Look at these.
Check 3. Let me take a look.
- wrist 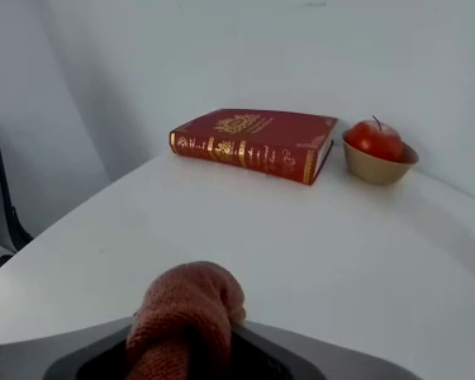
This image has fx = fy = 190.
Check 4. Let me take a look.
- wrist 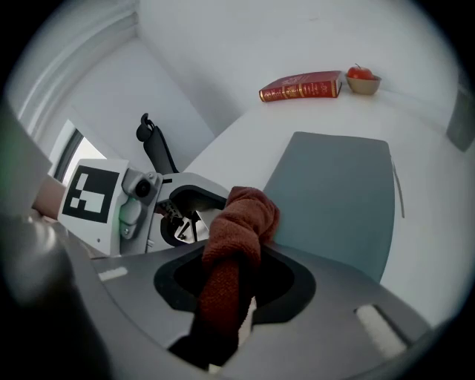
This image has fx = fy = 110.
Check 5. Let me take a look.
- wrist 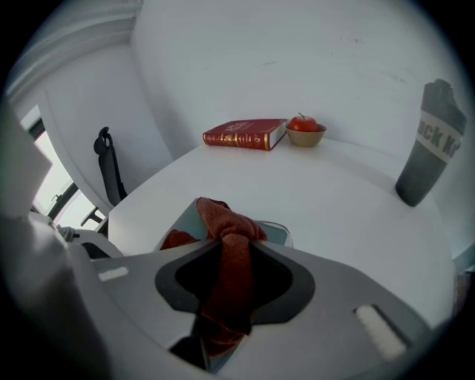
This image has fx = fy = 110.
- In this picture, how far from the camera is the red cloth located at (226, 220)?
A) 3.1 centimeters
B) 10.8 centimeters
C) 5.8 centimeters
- B) 10.8 centimeters
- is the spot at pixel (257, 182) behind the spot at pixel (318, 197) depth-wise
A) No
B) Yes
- B) Yes
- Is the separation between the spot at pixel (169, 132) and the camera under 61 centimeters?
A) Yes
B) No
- B) No
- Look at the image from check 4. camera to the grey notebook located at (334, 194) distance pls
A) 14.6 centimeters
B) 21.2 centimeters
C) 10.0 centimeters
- C) 10.0 centimeters
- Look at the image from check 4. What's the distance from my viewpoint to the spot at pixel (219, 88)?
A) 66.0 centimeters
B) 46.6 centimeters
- A) 66.0 centimeters
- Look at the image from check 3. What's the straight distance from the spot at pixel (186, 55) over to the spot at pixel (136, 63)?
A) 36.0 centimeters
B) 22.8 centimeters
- B) 22.8 centimeters
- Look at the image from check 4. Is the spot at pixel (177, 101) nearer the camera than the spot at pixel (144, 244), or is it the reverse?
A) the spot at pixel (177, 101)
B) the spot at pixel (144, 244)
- B) the spot at pixel (144, 244)
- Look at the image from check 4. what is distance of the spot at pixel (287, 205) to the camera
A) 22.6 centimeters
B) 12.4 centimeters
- B) 12.4 centimeters
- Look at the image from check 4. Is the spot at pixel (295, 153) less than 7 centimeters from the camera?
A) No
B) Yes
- A) No
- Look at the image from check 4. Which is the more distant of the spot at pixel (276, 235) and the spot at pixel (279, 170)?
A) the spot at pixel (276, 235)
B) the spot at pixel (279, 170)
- B) the spot at pixel (279, 170)
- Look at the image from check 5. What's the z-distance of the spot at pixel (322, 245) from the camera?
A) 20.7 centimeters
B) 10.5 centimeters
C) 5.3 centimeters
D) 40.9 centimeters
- B) 10.5 centimeters
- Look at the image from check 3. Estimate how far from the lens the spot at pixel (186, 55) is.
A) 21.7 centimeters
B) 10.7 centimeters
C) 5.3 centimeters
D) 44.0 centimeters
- D) 44.0 centimeters
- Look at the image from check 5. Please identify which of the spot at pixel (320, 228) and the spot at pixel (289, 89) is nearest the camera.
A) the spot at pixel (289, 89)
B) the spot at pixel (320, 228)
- B) the spot at pixel (320, 228)
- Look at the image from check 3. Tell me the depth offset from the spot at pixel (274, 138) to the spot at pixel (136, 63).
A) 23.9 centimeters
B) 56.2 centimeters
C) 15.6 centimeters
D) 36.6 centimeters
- A) 23.9 centimeters
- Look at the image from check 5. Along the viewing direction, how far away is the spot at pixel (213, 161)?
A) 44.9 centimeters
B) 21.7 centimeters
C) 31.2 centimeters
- C) 31.2 centimeters
